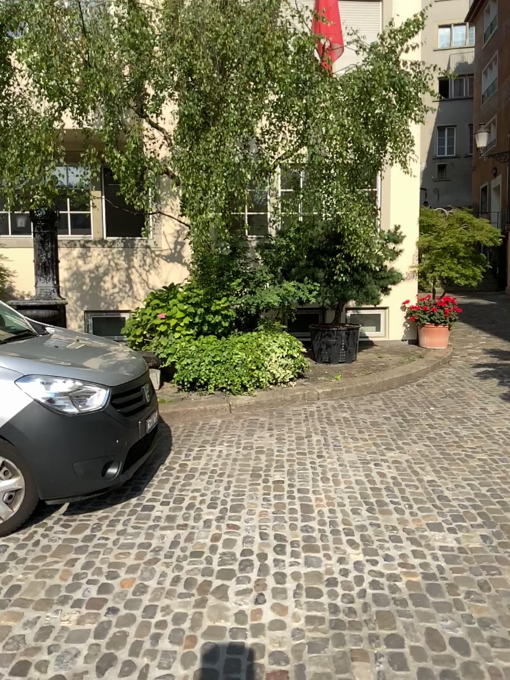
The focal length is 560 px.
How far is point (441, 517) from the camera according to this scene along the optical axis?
3.33 meters

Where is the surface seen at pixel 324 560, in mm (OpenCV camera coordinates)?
(347, 1135, 2879)

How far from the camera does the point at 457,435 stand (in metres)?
4.81

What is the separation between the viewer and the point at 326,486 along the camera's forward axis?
12.6 feet

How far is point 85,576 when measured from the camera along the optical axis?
2.76m

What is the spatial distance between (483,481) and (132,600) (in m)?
2.49

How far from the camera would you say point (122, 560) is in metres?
2.90

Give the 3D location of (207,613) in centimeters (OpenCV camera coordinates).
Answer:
(-21, 120, 246)

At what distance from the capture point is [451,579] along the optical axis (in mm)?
2717

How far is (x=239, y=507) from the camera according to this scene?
11.6ft

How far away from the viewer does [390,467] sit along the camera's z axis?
412 centimetres

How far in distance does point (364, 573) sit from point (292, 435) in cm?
226

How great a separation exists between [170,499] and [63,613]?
126 centimetres

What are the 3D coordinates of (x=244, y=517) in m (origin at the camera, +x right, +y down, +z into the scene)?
(-0.07, 1.08, 3.39)

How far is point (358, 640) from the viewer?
2.29m
